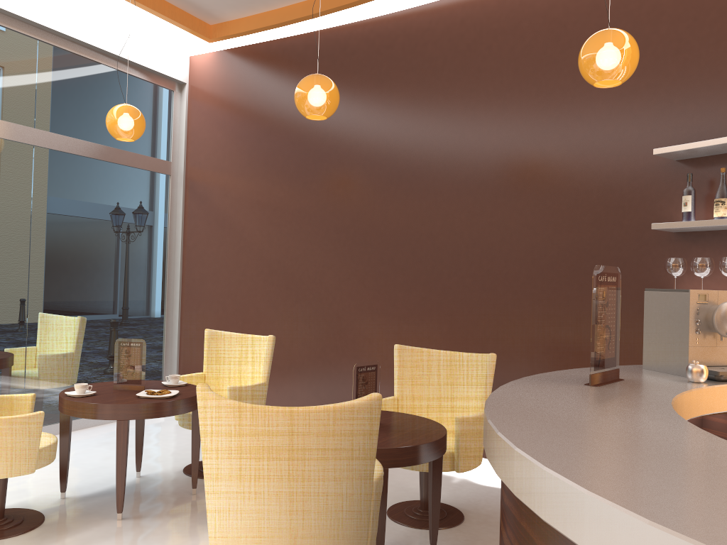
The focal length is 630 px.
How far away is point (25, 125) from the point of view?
17.2 ft

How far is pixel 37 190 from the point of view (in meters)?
5.36

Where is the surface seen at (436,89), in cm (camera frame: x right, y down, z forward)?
(61, -153, 524)

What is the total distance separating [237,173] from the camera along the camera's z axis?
6405 mm

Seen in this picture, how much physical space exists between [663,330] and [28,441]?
10.4 feet

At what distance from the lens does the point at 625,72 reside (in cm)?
318

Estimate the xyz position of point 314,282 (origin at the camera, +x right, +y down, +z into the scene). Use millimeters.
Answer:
(-462, 90, 5895)

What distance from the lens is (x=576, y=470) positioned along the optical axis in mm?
1138

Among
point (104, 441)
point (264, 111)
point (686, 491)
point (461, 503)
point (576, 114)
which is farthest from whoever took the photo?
point (264, 111)

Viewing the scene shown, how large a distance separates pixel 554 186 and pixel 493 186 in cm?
51

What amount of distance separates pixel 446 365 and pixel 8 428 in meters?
2.58

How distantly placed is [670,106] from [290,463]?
3.26 metres

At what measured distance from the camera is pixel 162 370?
6639 mm

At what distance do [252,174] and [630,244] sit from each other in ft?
12.1

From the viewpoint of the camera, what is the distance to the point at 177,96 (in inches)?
265

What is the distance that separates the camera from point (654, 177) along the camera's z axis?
4002 millimetres

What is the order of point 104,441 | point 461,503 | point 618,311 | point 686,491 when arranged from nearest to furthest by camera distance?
point 686,491, point 618,311, point 461,503, point 104,441

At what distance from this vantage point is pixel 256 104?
20.7 ft

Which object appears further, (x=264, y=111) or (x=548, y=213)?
(x=264, y=111)

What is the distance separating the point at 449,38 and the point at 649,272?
2.51 metres

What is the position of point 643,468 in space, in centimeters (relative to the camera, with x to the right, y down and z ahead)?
(52, 36, 117)

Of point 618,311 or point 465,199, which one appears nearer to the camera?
point 618,311

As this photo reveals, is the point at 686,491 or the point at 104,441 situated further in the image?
the point at 104,441
